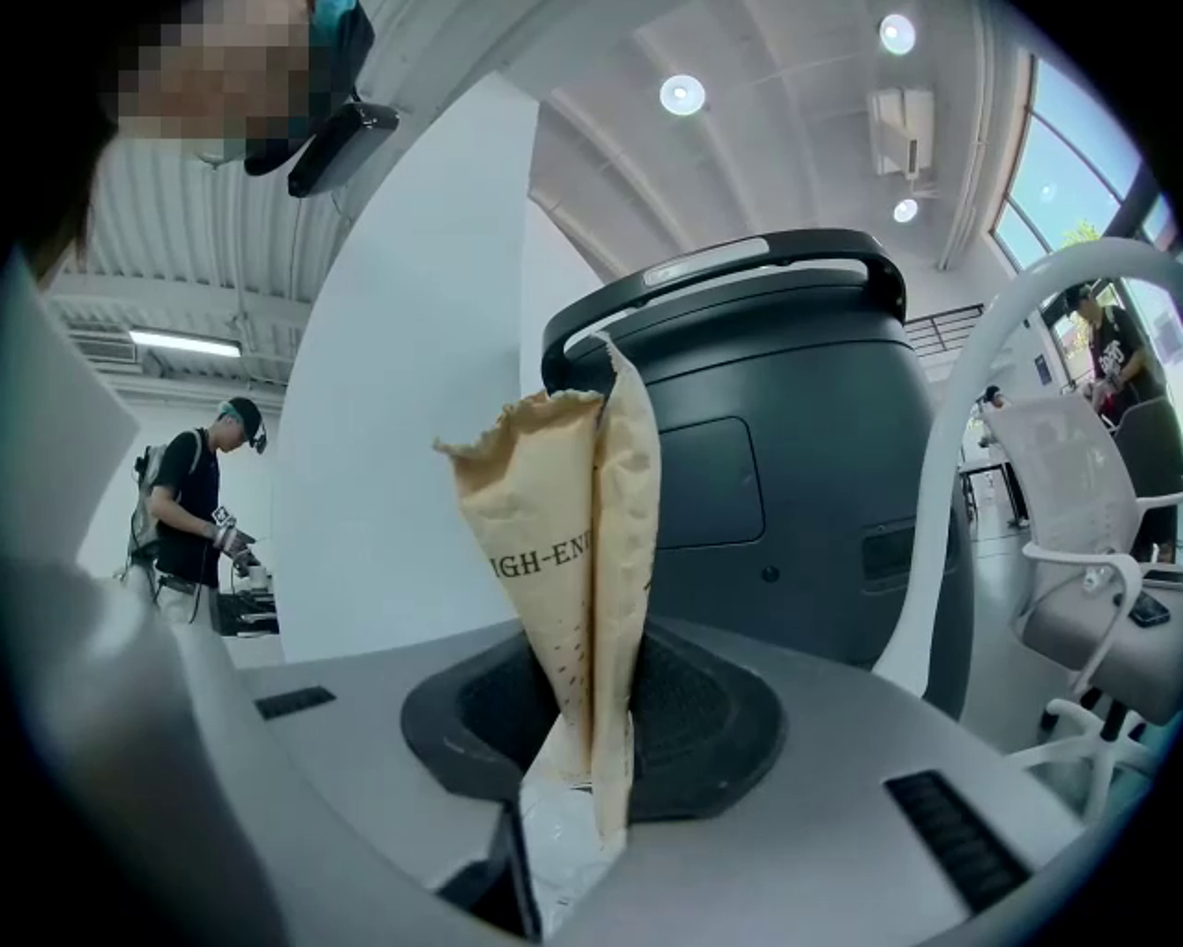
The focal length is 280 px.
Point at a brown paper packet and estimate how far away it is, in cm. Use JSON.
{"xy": [625, 444], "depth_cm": 7.3}
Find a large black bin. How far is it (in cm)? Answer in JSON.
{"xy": [786, 380], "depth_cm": 24.1}
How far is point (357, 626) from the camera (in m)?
0.168
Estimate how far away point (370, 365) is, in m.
0.209
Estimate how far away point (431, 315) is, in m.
0.262
